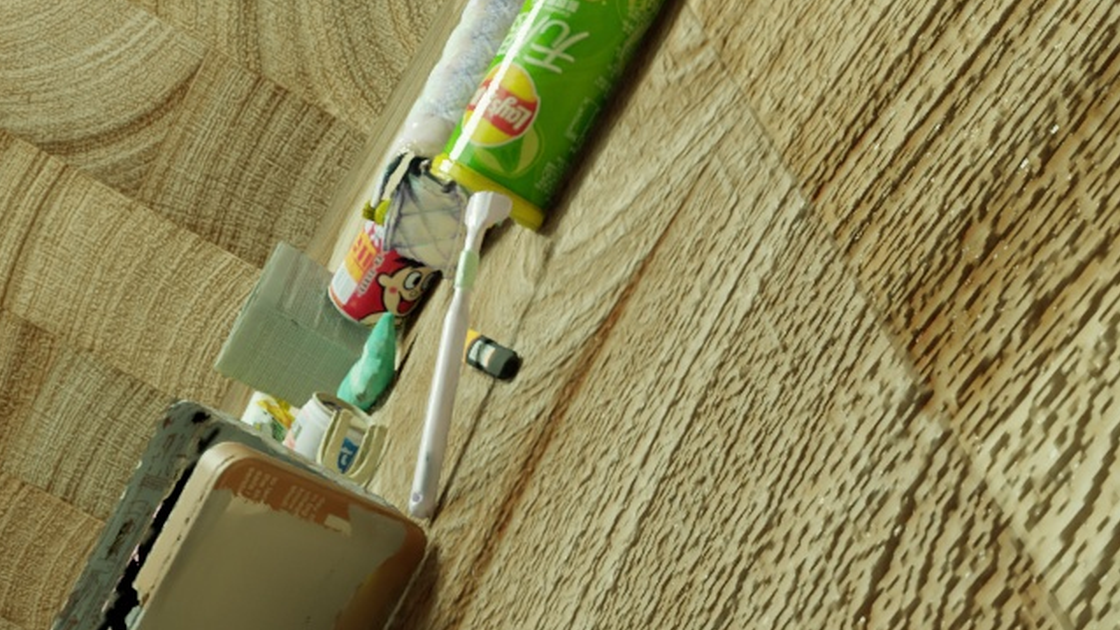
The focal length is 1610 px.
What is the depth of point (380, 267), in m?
1.18
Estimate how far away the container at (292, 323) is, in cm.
126.7
